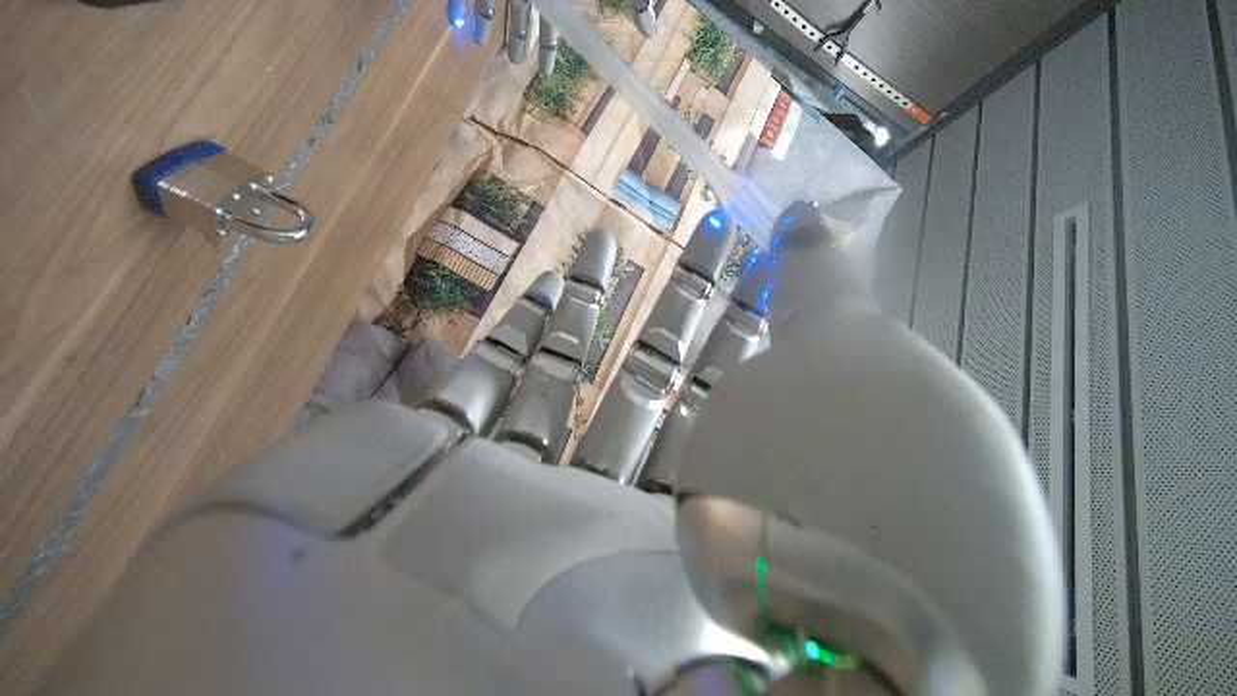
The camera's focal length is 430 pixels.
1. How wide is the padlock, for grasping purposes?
2.0 inches.
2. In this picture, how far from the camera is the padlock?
9.9 inches.
